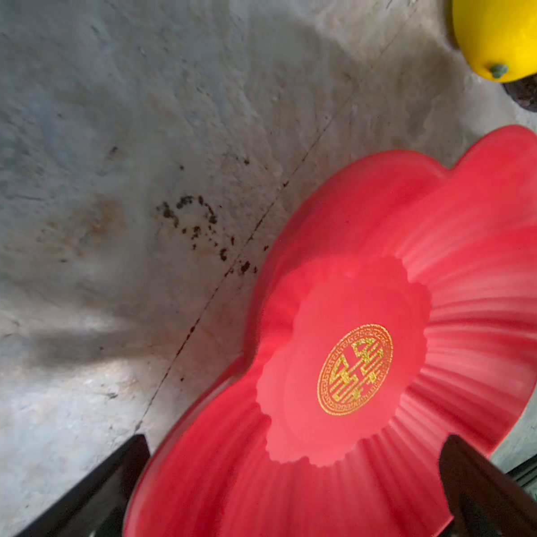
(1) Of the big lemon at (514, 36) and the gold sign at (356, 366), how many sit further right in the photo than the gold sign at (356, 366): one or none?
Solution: one
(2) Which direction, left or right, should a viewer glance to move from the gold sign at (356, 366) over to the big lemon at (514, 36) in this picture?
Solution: right
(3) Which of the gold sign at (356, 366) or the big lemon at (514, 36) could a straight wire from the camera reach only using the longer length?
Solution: the gold sign
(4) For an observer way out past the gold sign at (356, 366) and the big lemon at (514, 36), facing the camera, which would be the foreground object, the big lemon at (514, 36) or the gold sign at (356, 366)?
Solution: the gold sign
